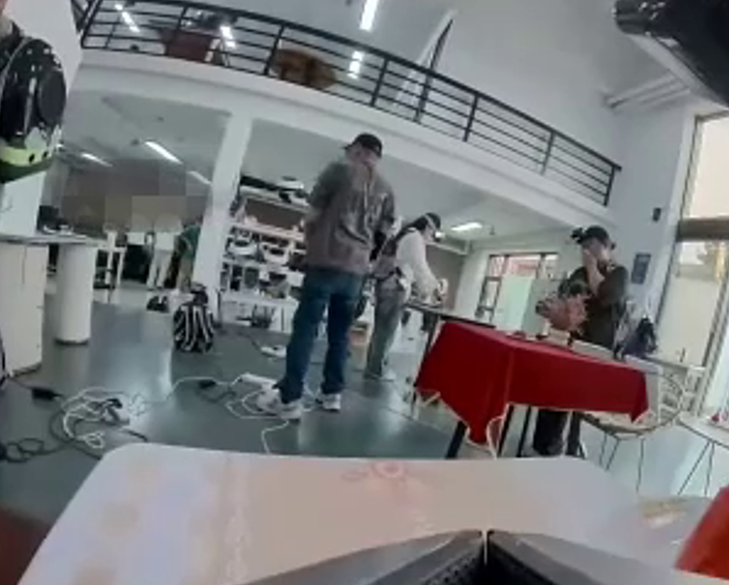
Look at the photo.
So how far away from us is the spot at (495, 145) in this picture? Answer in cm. 470.8 centimetres
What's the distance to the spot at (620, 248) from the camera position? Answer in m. 4.415 metres
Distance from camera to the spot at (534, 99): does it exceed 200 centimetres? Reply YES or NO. YES
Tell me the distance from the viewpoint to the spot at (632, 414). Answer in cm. 118.4 centimetres
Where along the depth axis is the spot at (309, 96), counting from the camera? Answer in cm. 405.9 centimetres
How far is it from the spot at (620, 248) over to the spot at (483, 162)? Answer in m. 2.311 metres
